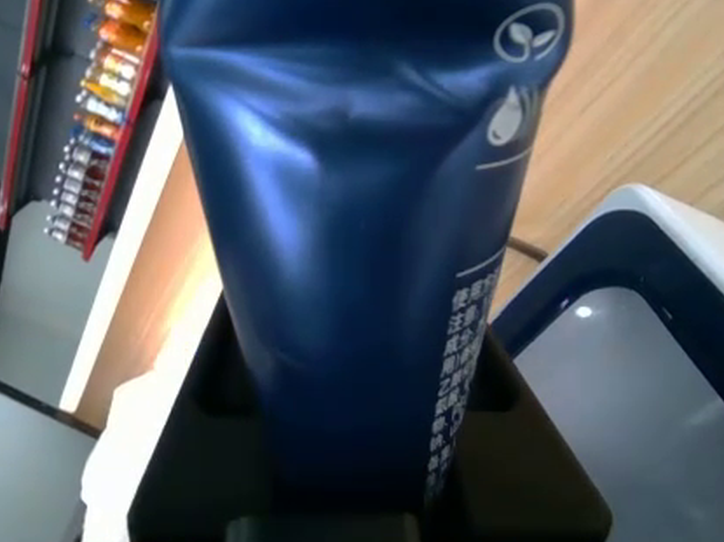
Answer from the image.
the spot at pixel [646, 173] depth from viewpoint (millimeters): 227
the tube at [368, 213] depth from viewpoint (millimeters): 51
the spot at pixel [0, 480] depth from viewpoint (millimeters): 621
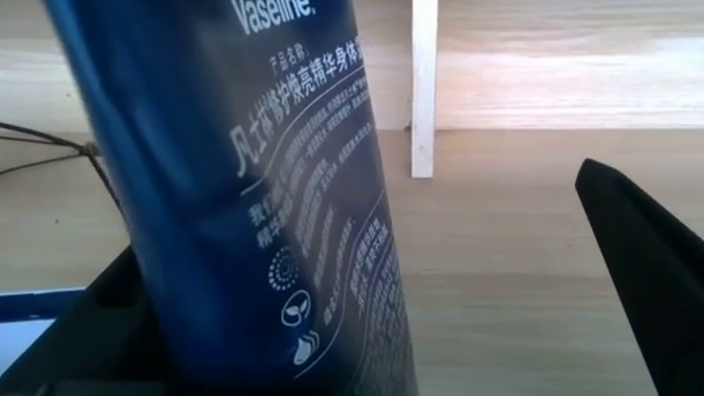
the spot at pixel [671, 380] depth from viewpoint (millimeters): 80
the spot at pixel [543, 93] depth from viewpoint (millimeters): 405
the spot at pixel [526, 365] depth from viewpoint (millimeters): 209
